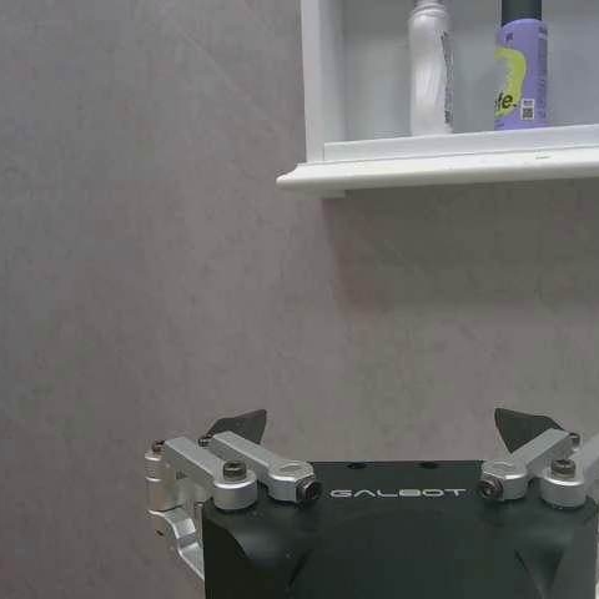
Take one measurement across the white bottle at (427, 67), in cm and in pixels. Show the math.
Actual span ≈ 3.7 cm
Edge pixels: (411, 68), (451, 67)
Apparent span = √((451 − 411)² + (68 − 67)²) = 40 px
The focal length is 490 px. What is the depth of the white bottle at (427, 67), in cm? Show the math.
Distance = focal length × actual span ÷ apparent span = 490 × 3.7 ÷ 40 = 45.3 cm
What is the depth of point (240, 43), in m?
0.550
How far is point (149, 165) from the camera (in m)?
0.598
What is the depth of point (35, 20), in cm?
60.6
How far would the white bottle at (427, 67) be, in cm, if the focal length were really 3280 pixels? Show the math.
Distance = focal length × actual span ÷ apparent span = 3280 × 3.7 ÷ 40 = 303.4 cm
